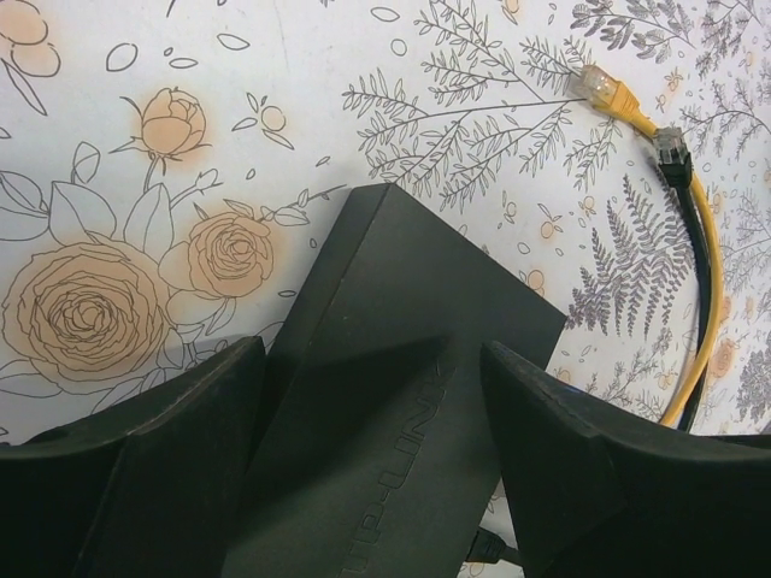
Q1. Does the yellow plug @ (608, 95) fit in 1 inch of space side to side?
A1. yes

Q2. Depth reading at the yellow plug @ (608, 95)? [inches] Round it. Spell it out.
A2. nine inches

